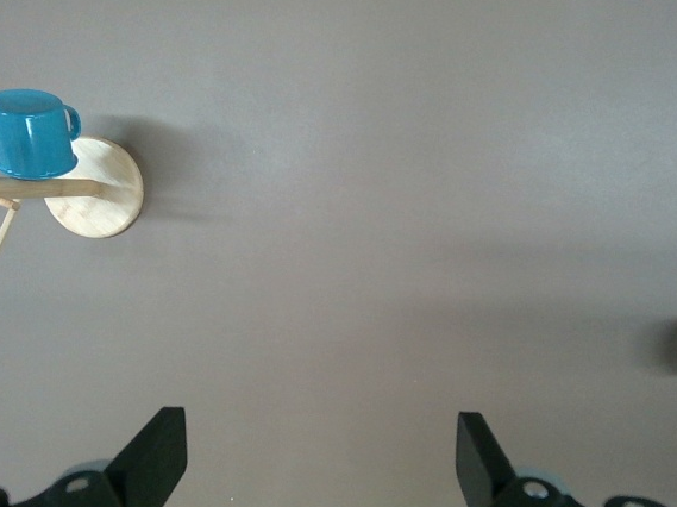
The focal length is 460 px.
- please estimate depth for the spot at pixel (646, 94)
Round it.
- 57 centimetres
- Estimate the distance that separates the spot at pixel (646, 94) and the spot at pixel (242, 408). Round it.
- 68 centimetres
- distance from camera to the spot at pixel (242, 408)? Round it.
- 66 centimetres
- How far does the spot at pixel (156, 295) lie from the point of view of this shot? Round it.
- 64 centimetres
